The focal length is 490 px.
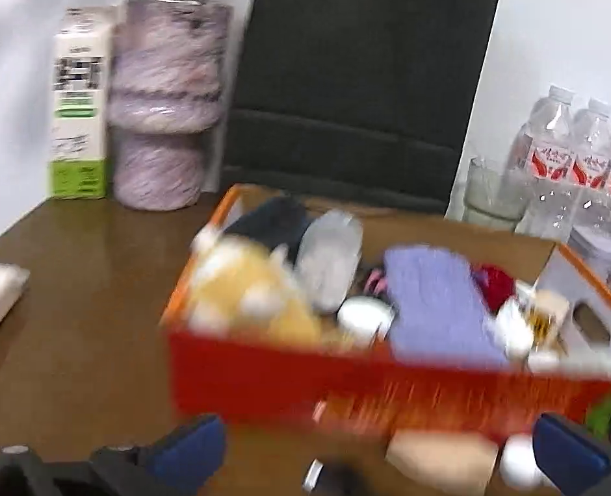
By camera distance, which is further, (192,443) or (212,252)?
(212,252)

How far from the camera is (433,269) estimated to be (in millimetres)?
422

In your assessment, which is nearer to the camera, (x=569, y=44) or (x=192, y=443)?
(x=192, y=443)

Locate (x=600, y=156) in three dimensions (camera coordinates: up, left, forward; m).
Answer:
(0.133, -0.388, 0.557)

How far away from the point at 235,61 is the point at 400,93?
0.20m

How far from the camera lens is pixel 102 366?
0.30 m

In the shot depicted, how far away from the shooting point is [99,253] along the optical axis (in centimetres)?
43.9

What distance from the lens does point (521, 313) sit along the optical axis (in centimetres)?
38.5

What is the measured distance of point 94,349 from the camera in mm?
314

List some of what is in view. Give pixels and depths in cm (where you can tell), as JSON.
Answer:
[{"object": "black paper bag", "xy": [359, 84], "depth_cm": 48.2}, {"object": "yellow plush toy", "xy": [248, 292], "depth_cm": 24.6}, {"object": "purple cloth", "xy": [437, 305], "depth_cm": 39.7}, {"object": "carton", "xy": [79, 110], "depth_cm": 50.8}, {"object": "white ball", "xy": [521, 464]}, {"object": "flower vase", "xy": [167, 104], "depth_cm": 48.5}]

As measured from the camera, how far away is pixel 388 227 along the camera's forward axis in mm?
442

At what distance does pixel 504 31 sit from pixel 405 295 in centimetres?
38.3

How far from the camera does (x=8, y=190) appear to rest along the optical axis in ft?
2.13

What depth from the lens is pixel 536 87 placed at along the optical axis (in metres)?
0.56

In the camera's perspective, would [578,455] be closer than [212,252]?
Yes

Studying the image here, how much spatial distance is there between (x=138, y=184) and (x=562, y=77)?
1.789 ft

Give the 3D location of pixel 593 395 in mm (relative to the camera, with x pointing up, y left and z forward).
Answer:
(-88, -174, 249)

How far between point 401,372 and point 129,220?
37.9 cm
